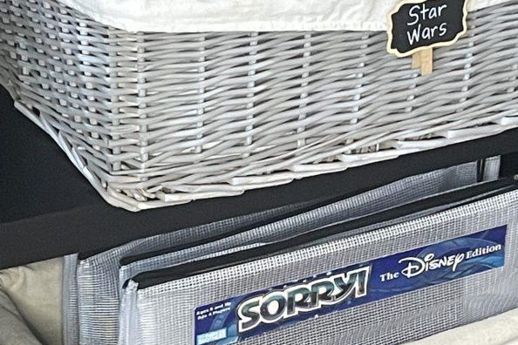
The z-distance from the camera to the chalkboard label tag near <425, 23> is 1.45 metres.
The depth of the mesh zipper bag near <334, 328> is 1.57 metres.
